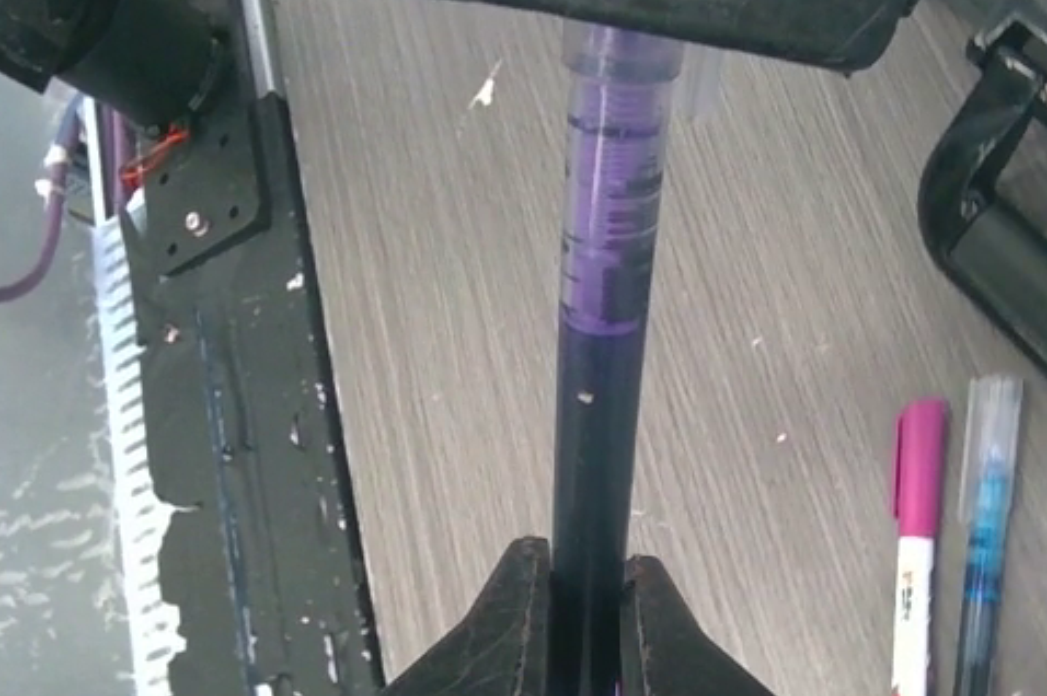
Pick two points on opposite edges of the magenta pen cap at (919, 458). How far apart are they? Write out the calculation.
Real size: about 4.0 cm
Edges: (914, 535), (924, 400)
Apparent size = sqrt((924 - 914)^2 + (535 - 400)^2) = 135 px
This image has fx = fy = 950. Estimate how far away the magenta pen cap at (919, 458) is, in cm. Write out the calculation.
Distance = focal length * real size / apparent size = 950 * 4.0 / 135 = 28.1 cm
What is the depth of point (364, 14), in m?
0.429
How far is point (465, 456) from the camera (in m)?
0.364
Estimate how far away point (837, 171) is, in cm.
31.8
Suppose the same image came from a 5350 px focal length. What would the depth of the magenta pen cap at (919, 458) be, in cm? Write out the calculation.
Distance = focal length * real size / apparent size = 5350 * 4.0 / 135 = 158.5 cm
